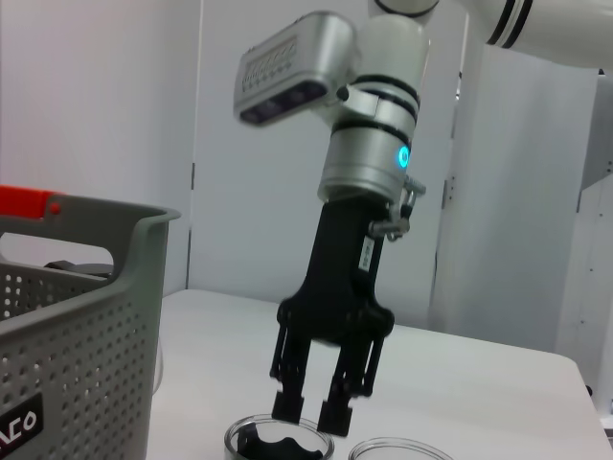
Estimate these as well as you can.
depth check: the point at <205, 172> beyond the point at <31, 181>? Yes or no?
Yes
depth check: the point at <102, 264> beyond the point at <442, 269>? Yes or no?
No
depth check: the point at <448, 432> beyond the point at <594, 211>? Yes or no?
No
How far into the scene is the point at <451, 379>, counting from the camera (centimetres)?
67.1 centimeters
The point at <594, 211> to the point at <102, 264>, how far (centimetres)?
128.8 centimeters
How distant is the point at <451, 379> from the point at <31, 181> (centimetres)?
50.8 centimeters
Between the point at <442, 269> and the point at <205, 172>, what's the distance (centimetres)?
40.6 centimeters
